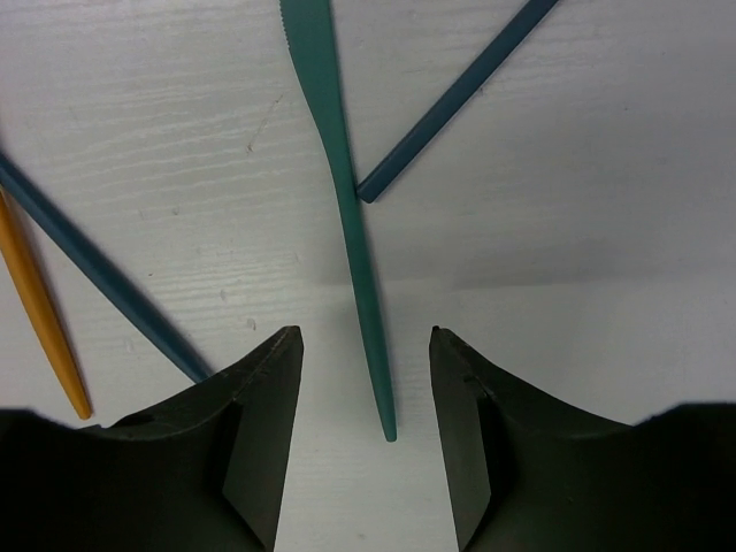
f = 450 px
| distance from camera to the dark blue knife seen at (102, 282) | 16.6 centimetres |
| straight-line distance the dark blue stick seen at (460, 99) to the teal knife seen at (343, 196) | 4.8 centimetres |
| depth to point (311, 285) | 16.8 centimetres |
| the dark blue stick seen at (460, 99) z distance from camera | 13.8 centimetres |
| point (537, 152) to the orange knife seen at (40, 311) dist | 18.9 centimetres |
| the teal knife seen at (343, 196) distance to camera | 15.2 centimetres |
